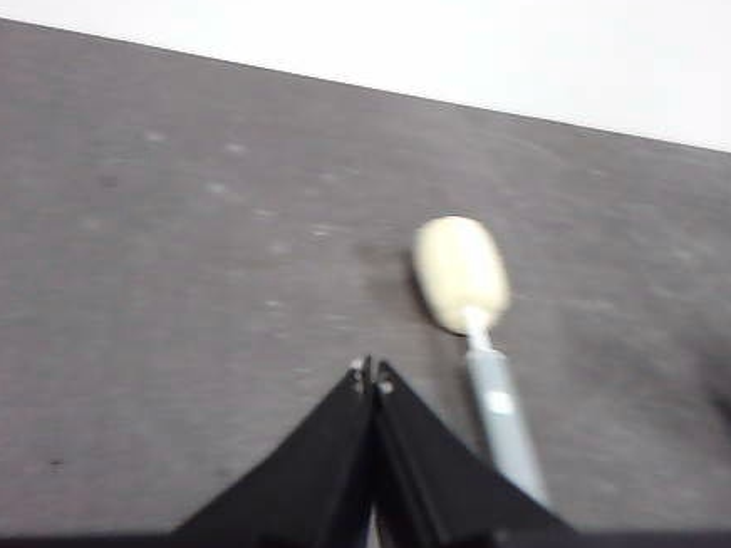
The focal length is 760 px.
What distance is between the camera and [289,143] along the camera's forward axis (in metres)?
0.66

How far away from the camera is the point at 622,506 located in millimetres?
409

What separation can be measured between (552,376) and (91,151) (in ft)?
1.19

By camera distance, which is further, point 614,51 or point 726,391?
point 614,51

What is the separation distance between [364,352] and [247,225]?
0.14 m

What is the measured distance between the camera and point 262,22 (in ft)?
2.48

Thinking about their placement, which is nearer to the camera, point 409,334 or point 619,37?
point 409,334

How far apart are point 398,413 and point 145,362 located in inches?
12.44

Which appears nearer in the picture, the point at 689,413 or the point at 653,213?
the point at 689,413

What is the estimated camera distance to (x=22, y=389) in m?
0.37

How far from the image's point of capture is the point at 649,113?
35.65 inches

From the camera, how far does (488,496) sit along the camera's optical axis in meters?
0.09

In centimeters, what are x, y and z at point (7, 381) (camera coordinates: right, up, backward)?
(-16.9, -5.1, -36.7)

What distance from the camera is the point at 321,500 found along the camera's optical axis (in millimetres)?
87

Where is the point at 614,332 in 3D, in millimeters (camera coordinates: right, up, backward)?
(179, -42, -550)

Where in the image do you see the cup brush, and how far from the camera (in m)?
(478, 332), 0.465 m

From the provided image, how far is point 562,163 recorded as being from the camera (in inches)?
31.08

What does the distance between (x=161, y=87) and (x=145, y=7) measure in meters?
0.11
